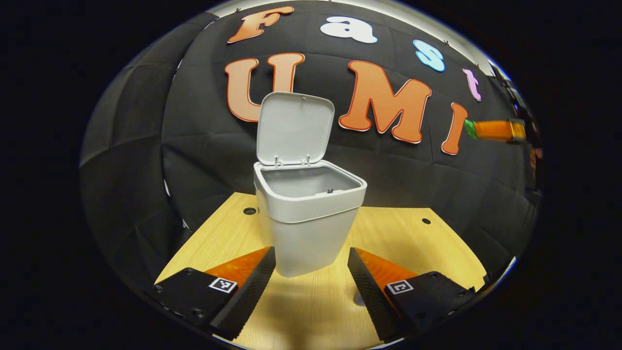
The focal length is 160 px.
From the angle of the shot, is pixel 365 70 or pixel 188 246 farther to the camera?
pixel 365 70

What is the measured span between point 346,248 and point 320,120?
0.45m

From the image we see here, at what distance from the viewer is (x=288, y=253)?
0.28 metres

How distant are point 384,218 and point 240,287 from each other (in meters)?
0.70

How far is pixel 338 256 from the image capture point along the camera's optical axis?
427 millimetres

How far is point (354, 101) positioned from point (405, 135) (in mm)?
254

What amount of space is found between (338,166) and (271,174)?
0.30 m

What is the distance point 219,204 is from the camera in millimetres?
712

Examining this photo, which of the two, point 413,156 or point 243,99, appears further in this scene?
point 413,156

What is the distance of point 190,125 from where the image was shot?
18.25 inches

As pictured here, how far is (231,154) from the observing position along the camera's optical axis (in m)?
0.59

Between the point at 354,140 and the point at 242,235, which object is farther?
the point at 354,140

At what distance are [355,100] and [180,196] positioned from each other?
91.4 cm

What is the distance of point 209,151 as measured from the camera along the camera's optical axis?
556mm

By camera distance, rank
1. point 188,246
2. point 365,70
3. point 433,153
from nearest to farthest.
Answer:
point 188,246 < point 365,70 < point 433,153

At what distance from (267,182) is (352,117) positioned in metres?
0.37

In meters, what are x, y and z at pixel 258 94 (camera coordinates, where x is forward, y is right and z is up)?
(0.463, -0.185, 0.347)

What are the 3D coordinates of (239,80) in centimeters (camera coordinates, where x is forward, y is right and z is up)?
(43.2, -26.7, 42.1)

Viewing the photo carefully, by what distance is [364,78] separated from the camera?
0.41 m

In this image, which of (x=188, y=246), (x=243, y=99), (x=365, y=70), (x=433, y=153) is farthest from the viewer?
(x=433, y=153)

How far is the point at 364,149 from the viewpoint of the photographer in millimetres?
563

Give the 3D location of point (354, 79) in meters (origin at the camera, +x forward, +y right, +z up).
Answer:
(0.415, 0.150, 0.387)

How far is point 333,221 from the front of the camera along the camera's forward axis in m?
0.29
